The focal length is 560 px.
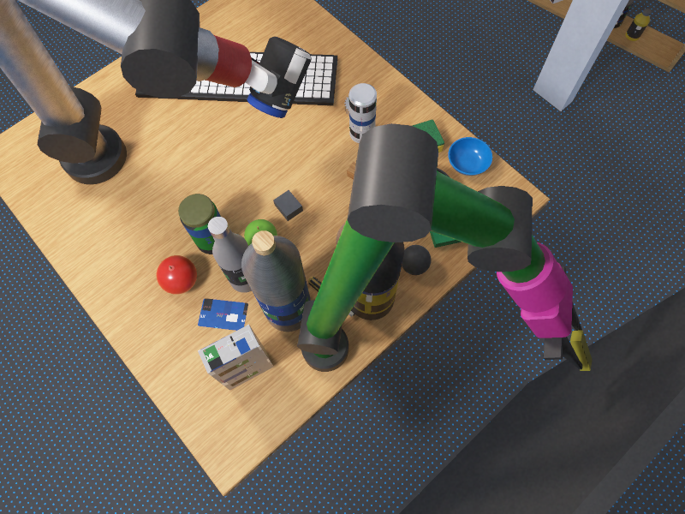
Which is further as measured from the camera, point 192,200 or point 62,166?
point 62,166

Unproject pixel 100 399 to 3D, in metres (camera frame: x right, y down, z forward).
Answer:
(-0.823, 0.485, 1.911)

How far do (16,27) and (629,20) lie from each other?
8.203 ft

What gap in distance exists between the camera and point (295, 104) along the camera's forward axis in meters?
1.218

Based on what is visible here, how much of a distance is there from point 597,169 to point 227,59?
1806 mm

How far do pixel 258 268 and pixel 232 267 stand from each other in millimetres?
163

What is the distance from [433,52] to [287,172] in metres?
1.562

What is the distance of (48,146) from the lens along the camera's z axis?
1039 millimetres

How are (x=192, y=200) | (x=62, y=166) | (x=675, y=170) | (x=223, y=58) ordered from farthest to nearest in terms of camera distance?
(x=675, y=170) > (x=62, y=166) > (x=192, y=200) > (x=223, y=58)

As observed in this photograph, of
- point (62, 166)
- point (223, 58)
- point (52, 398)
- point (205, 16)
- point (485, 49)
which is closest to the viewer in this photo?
point (223, 58)

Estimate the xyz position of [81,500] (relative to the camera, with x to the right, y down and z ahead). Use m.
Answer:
(-0.832, 0.777, 1.791)

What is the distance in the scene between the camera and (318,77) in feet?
4.021

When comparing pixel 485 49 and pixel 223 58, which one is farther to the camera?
pixel 485 49

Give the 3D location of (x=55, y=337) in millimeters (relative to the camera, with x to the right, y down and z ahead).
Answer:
(-1022, 285, 1998)

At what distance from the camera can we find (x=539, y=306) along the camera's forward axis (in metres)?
0.645

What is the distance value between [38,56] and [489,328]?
62.26 inches

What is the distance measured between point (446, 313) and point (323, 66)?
1.066m

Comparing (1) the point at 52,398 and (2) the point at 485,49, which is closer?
(1) the point at 52,398

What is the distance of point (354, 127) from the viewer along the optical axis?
1128 mm

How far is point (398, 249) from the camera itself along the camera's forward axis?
0.815 metres

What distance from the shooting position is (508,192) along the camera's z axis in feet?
1.881

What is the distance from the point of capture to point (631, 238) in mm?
2094

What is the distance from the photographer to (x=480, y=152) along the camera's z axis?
1.151 metres
